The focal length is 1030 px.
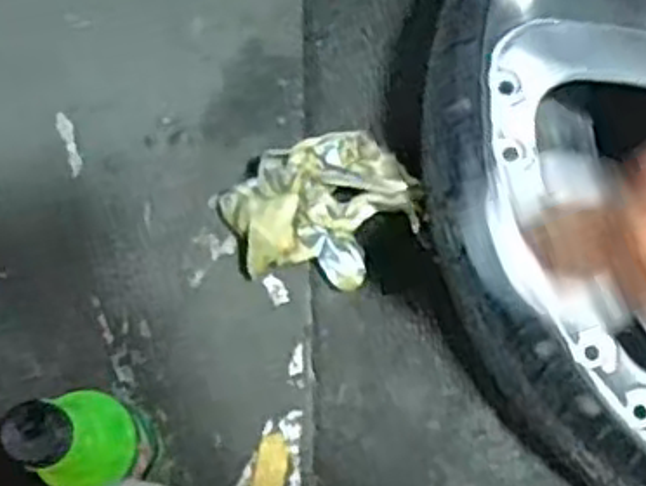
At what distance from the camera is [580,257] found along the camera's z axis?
0.42 meters

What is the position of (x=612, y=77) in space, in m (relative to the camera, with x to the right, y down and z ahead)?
(0.135, -0.078, 0.478)

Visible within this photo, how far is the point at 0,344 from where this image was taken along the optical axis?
680 mm

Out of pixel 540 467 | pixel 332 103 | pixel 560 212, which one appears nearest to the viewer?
pixel 560 212

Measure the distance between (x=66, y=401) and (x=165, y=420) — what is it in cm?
14.4

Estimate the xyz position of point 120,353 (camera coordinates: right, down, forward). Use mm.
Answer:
(-133, 73, 678)

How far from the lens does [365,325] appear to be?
68.3 cm

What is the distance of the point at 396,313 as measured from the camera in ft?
2.24

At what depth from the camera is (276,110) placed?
719 mm

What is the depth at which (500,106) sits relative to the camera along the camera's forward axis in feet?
1.61

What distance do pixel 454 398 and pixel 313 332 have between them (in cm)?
10.1

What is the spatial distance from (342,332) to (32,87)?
0.28 metres

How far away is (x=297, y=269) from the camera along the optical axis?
685 mm

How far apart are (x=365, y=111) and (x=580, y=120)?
19.0 centimetres

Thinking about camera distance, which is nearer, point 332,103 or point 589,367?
point 589,367

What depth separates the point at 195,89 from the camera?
0.72 metres

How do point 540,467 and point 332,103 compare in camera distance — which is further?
point 332,103

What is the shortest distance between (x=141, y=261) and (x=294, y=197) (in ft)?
0.40

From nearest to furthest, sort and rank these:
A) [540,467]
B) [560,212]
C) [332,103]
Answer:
[560,212] → [540,467] → [332,103]

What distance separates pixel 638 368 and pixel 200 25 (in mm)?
418

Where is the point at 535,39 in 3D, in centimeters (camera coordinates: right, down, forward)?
(10.0, -9.6, 48.1)

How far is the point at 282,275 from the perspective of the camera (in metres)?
0.69

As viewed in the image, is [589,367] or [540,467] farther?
[540,467]
